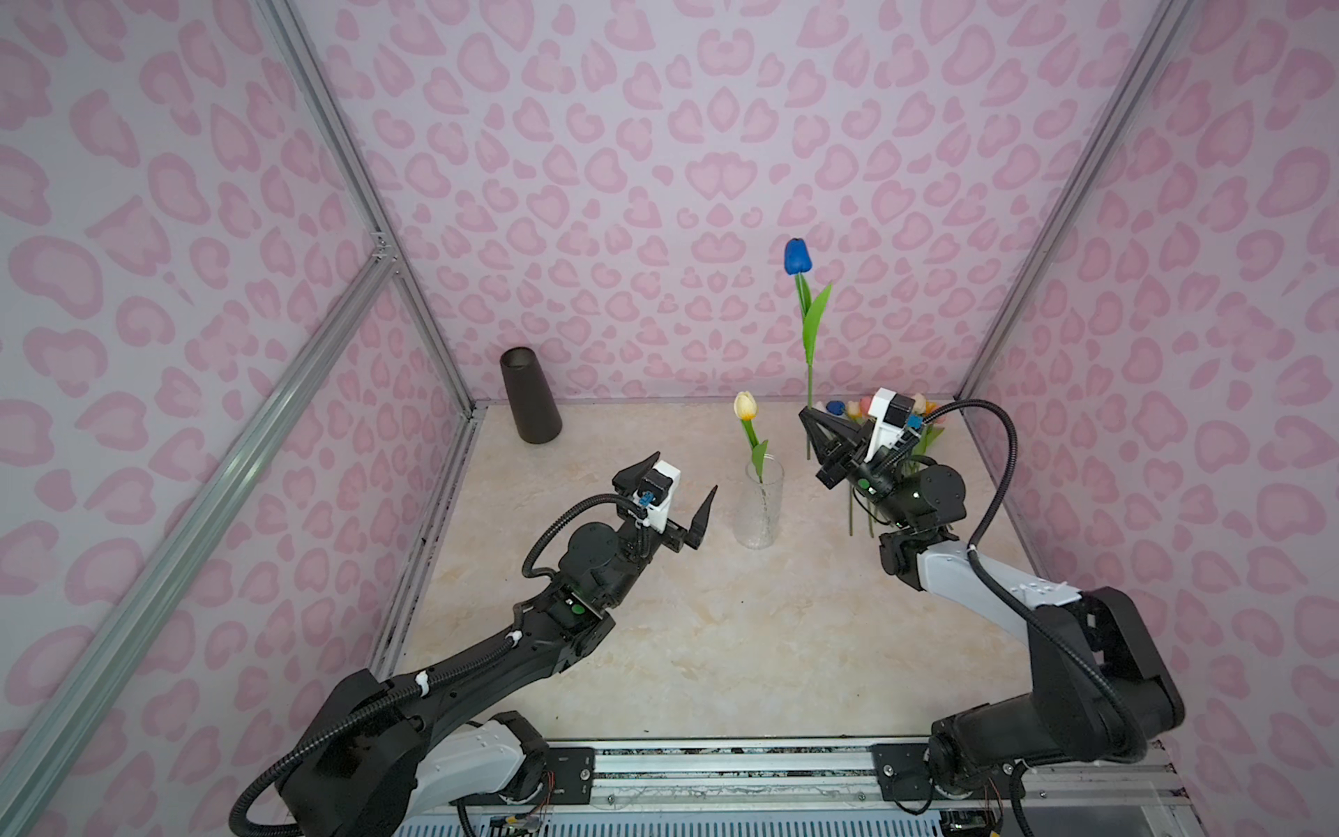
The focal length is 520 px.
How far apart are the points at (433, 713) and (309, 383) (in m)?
0.524
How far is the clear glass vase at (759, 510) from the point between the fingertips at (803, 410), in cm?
23.4
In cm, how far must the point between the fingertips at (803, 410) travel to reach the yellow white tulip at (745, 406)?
10.0
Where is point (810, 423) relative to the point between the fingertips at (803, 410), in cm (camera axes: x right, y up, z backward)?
0.8, -1.9, 0.2
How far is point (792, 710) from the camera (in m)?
0.812
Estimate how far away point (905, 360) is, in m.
1.193
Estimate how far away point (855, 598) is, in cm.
92.6
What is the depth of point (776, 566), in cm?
96.7
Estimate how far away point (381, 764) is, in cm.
40.1
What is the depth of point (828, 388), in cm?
124.7
